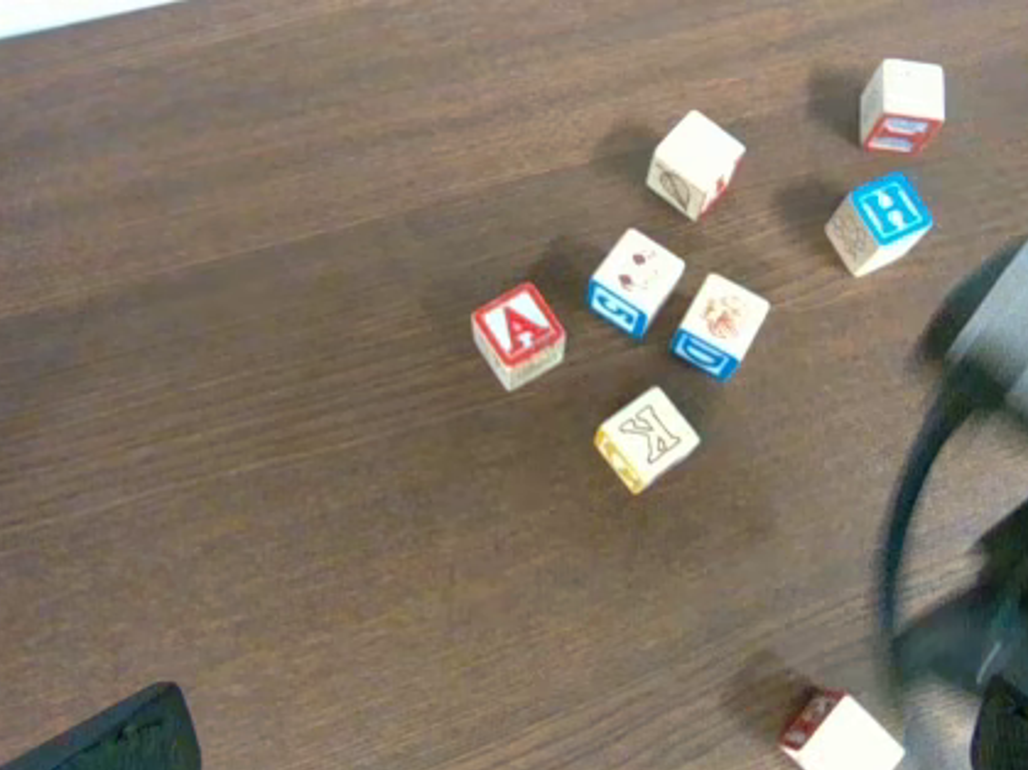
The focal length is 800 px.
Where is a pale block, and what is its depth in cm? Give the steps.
Position in the image: (646, 440)
Edge pixels: (623, 410), (668, 468)
Span in the image = sqrt((668 - 623)^2 + (468 - 410)^2) = 73 px
True span ≈ 3.0 cm
Distance from the camera = focal length * true span / span in the image = 800 * 3.0 / 73 = 32.9 cm
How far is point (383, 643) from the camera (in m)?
0.33
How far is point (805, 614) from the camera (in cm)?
34.6
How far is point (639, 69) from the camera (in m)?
0.42
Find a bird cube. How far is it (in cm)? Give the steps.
Position in the image: (700, 150)
Edge pixels: (666, 200), (720, 130)
Span in the image = sqrt((720 - 666)^2 + (200 - 130)^2) = 88 px
True span ≈ 4.0 cm
Distance from the camera = focal length * true span / span in the image = 800 * 4.0 / 88 = 36.4 cm
